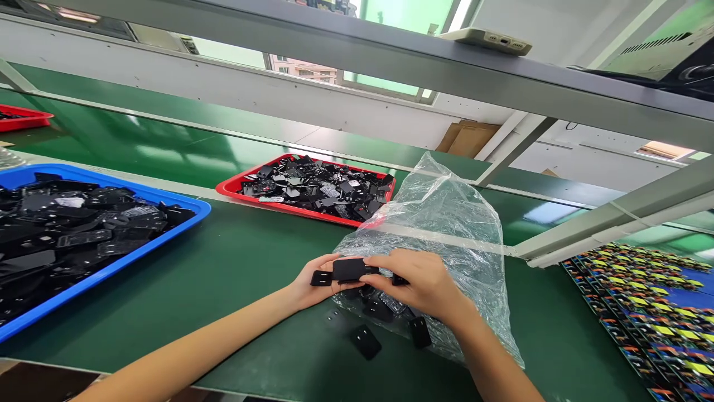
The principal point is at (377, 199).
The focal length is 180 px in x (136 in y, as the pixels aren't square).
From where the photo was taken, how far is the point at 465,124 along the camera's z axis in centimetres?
196.5

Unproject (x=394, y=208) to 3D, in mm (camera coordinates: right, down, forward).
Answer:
(45, 30, 477)

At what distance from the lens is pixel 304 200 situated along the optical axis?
1.535 ft

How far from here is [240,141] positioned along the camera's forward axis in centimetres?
255.1

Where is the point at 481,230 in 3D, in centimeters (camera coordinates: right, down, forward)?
(32.5, 12.7, 56.6)

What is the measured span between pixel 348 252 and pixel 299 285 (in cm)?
10.9

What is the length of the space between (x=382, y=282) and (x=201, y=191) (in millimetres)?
540

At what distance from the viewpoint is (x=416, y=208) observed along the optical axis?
0.45 meters

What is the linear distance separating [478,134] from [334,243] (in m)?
2.02

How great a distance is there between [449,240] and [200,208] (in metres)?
0.60

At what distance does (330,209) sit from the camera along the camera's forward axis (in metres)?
0.45

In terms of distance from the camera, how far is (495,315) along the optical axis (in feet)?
1.03

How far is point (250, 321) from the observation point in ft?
0.84

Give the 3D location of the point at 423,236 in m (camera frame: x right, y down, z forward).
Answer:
(0.123, 0.128, 0.484)

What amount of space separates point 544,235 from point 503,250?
0.371ft

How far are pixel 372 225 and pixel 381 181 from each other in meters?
0.26

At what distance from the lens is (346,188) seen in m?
0.51

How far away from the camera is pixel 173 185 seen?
477 millimetres
